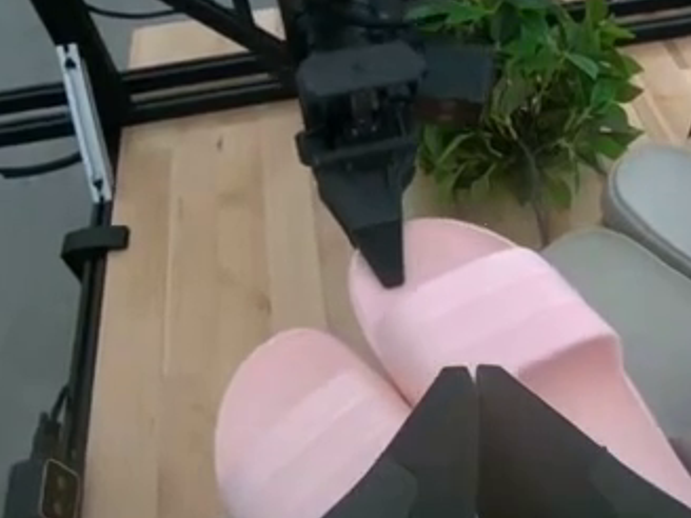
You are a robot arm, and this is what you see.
[request] Which sits closer to the camera, point 156,194 or point 441,100, in this frame?
[reply] point 441,100
[request] Is point 420,213 less than 40 centimeters out from the lens? (yes/no)
[reply] no
[request] Of point 36,257 and point 344,125, which lies nearer to the camera?
[reply] point 344,125
[request] Q: distance between point 420,213 and point 574,38, in cm?
[reply] 20.2 centimeters
[request] Is it point 574,38 or point 683,198 that's closer to the camera?
[reply] point 683,198
[request] Point 344,125 is how far from point 441,100, in cm?
[reply] 6.8 centimeters
